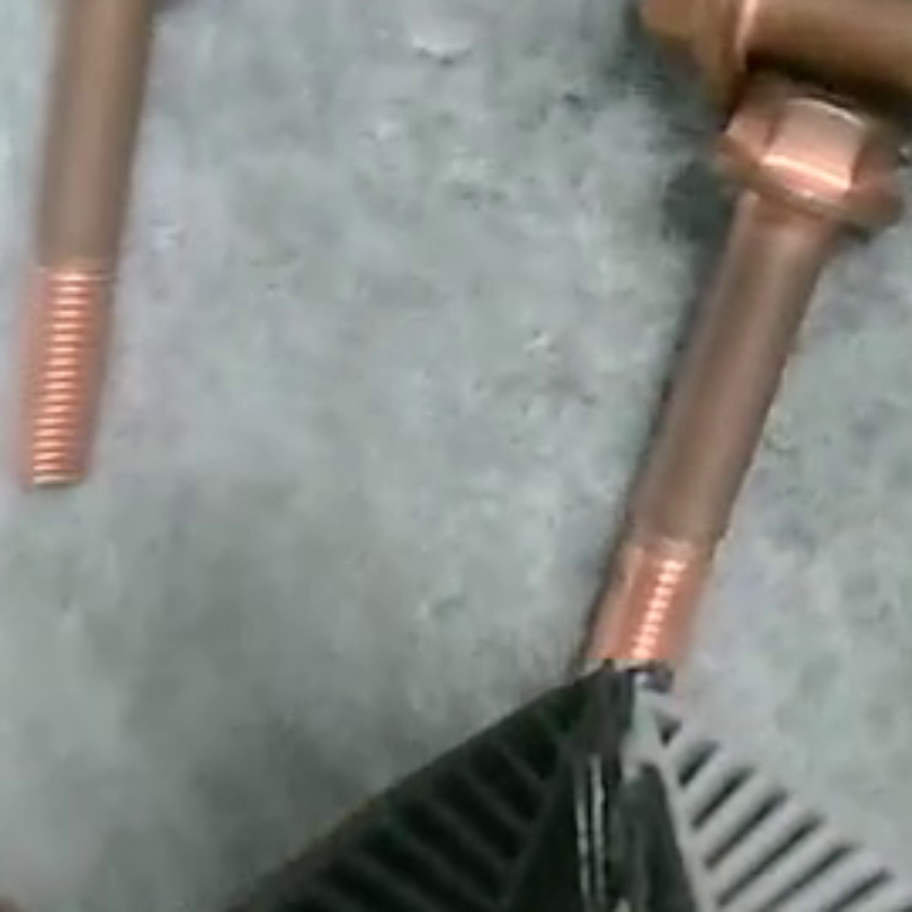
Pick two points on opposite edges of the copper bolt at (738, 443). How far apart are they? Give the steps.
Actual size ~ 6.1 cm
Endpoints: (681, 660), (830, 102)
Size in pixels = sqrt((830 - 681)**2 + (660 - 102)**2) = 578 px
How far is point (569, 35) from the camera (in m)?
0.157
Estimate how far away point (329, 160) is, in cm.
17.0
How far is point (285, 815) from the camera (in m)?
0.187
